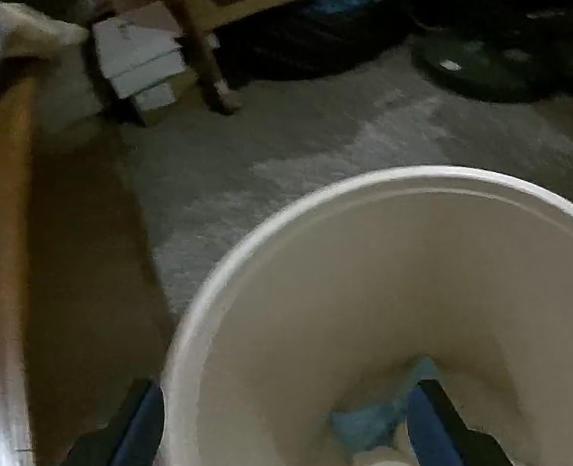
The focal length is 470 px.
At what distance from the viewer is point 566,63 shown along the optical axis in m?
0.831

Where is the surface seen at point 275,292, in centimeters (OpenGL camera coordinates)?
(-0.7, -3.7, -28.6)

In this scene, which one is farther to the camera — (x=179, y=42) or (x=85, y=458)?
(x=179, y=42)

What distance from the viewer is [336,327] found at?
1.119 ft

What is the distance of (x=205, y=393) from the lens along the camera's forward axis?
237 mm

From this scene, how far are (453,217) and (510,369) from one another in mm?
170

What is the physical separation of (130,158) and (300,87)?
1.344 ft

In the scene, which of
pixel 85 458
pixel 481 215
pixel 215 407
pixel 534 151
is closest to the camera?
pixel 85 458

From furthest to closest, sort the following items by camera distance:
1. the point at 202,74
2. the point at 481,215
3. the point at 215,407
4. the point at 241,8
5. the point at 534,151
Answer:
1. the point at 202,74
2. the point at 241,8
3. the point at 534,151
4. the point at 481,215
5. the point at 215,407

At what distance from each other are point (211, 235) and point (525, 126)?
2.042 ft

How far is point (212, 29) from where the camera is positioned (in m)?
0.902

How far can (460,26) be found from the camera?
979 millimetres

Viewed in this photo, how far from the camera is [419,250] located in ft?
1.002

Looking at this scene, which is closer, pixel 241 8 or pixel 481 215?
pixel 481 215

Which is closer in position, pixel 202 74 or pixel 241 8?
pixel 241 8

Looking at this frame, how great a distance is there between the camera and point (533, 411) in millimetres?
334

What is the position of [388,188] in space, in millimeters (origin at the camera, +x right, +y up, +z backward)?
(61, 27, -275)

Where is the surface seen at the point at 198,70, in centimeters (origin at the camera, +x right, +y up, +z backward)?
(-19.4, 36.6, -99.3)

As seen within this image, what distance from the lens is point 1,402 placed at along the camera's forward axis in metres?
0.145

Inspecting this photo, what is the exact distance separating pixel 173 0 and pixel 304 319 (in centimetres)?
87.0

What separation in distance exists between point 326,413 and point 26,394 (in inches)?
11.55

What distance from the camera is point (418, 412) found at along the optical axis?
0.104 meters

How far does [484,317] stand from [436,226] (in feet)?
0.341
